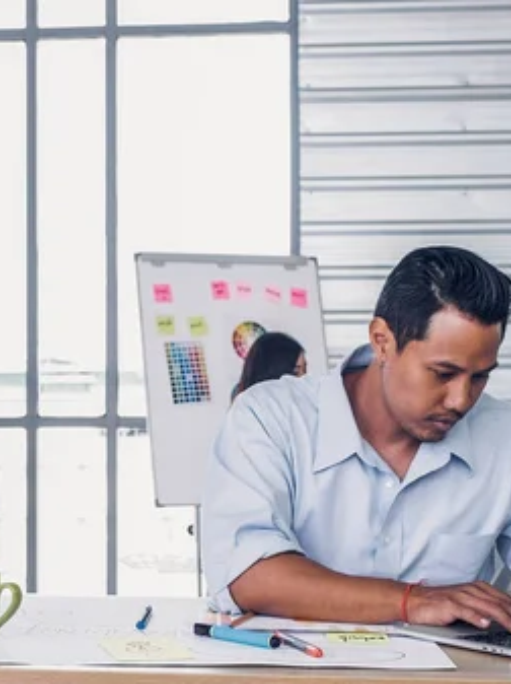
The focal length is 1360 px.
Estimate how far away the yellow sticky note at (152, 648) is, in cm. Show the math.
Edge pixels: (103, 648), (189, 649)
Physical size across the view ≈ 10.3 cm
Size in pixels = sqrt((189 - 103)^2 + (649 - 648)^2) = 86 px
Distance from the camera = focal length * physical size / size in pixels = 1360 * 10.3 / 86 = 162.9 cm
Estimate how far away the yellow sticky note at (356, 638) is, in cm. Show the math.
Edge pixels: (326, 637), (388, 637)
Physical size across the view ≈ 7.8 cm
Size in pixels = 388 - 326 = 62 px
Distance from the camera = focal length * physical size / size in pixels = 1360 * 7.8 / 62 = 171.1 cm
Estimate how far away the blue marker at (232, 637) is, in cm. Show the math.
Edge pixels: (193, 628), (282, 642)
Physical size across the view ≈ 10.9 cm
Size in pixels = sqrt((282 - 193)^2 + (642 - 628)^2) = 90 px
Distance from the camera = focal length * physical size / size in pixels = 1360 * 10.9 / 90 = 164.7 cm
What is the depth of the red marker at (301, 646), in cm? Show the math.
Edge pixels: (274, 633), (324, 655)
Physical size across the view ≈ 6.5 cm
Size in pixels = sqrt((324 - 274)^2 + (655 - 633)^2) = 55 px
Distance from the camera = focal length * physical size / size in pixels = 1360 * 6.5 / 55 = 160.7 cm
